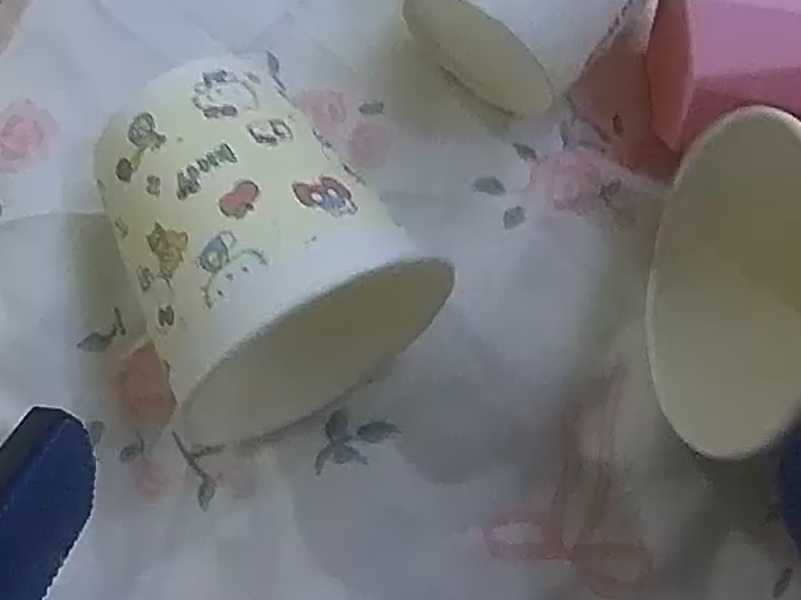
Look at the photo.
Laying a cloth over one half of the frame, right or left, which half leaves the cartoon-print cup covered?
Left

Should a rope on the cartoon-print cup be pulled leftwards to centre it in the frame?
No

